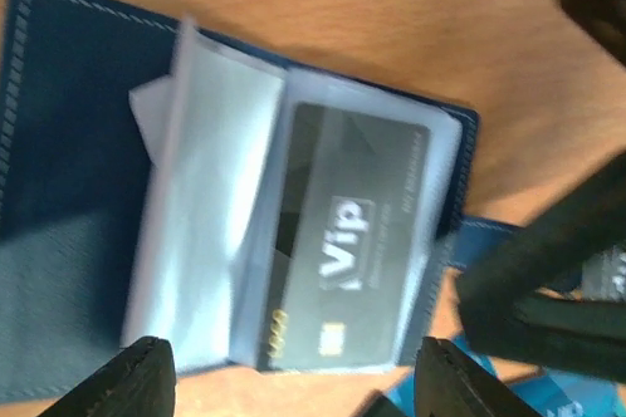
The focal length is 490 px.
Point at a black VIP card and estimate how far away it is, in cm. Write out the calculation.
Position in the image: (355, 163)
Edge pixels: (327, 368), (363, 115)
Apparent size = sqrt((363 - 327)^2 + (368 - 115)^2) = 256 px
True size: about 8.5 cm
Depth = focal length * true size / apparent size = 490 * 8.5 / 256 = 16.3 cm
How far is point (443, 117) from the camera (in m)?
0.175
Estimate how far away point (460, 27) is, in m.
0.181
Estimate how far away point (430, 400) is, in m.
0.092
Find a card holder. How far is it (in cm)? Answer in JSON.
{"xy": [67, 163], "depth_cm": 13.9}
